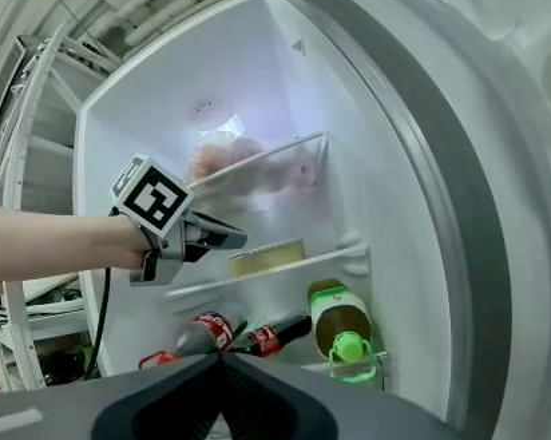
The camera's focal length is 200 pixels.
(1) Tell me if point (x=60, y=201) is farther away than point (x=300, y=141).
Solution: Yes.
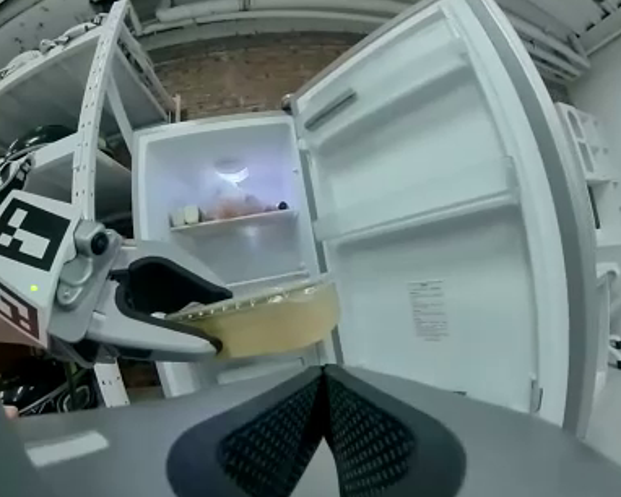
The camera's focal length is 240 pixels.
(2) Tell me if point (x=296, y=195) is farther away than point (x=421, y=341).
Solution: Yes.
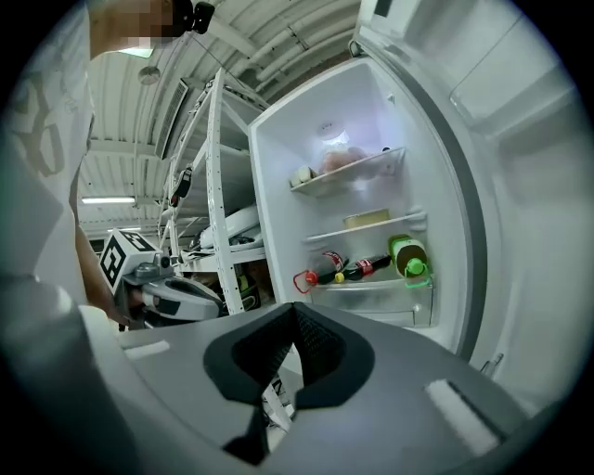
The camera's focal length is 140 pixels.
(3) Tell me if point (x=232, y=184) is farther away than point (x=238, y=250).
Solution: Yes.
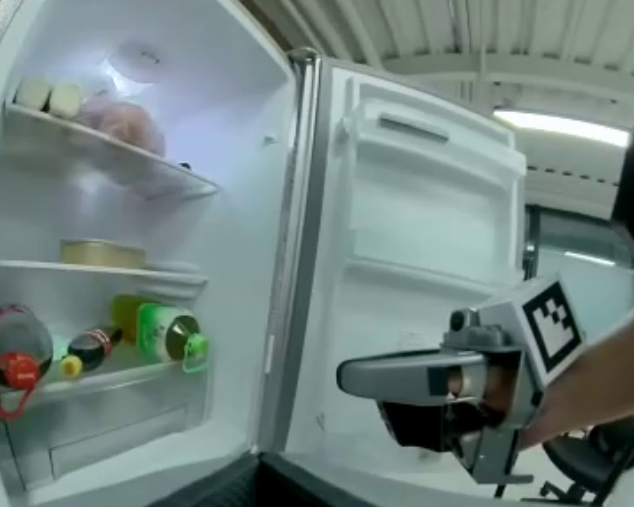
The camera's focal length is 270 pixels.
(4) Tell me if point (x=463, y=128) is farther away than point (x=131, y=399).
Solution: Yes.
